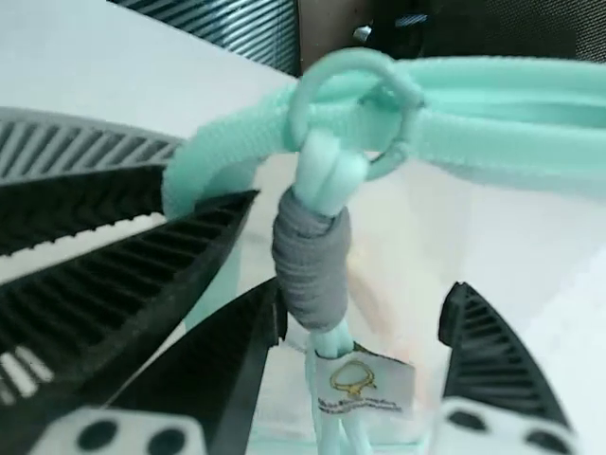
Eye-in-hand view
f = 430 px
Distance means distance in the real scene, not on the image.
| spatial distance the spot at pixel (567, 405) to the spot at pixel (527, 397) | 25.5 centimetres |
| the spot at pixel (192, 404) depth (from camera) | 8.4 centimetres |
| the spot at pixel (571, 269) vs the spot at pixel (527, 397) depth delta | 28.0 centimetres |
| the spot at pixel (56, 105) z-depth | 42.2 centimetres |
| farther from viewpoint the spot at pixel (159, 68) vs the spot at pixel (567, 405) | The spot at pixel (159, 68) |
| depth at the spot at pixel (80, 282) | 9.3 centimetres |
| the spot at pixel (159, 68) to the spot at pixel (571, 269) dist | 46.4 centimetres |
